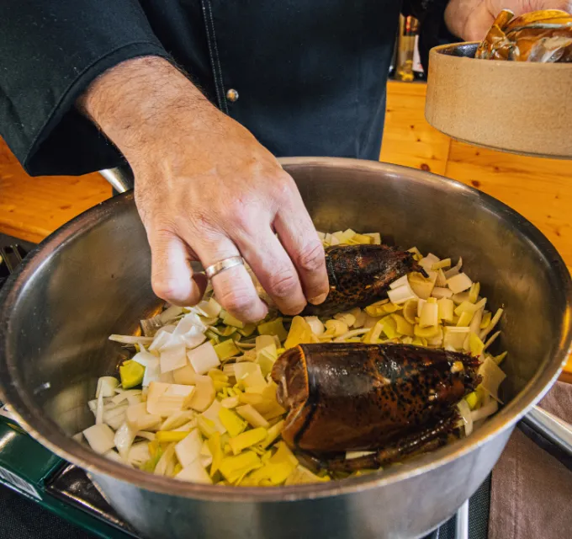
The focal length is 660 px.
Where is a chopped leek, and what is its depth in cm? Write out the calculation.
Position in the image: (188, 446)
Endpoints: (182, 466), (194, 429)
Span in pixels = √((194 - 182)² + (466 - 429)²) = 39 px
Physical span ≈ 2.3 cm
Distance = focal length · physical span / span in pixels = 660 · 2.3 / 39 = 38.9 cm
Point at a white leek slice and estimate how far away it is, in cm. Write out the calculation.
Position in the image: (167, 398)
Endpoints: (146, 402), (192, 393)
Span in pixels = √((192 - 146)² + (402 - 393)²) = 47 px
Physical span ≈ 2.9 cm
Distance = focal length · physical span / span in pixels = 660 · 2.9 / 47 = 40.7 cm
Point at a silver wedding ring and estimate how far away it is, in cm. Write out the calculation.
Position in the image: (223, 265)
Endpoints: (205, 273), (241, 258)
Span in pixels = √((241 - 205)² + (273 - 258)²) = 39 px
Physical span ≈ 2.0 cm
Distance = focal length · physical span / span in pixels = 660 · 2.0 / 39 = 33.8 cm
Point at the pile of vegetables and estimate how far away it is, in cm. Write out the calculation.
Position in the image: (234, 385)
Endpoints: (79, 435), (500, 311)
Span in pixels = √((500 - 79)² + (435 - 311)²) = 439 px
Physical span ≈ 28.4 cm
Distance = focal length · physical span / span in pixels = 660 · 28.4 / 439 = 42.7 cm
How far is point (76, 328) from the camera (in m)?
0.435
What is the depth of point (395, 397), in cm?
36.0
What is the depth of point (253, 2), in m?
0.474
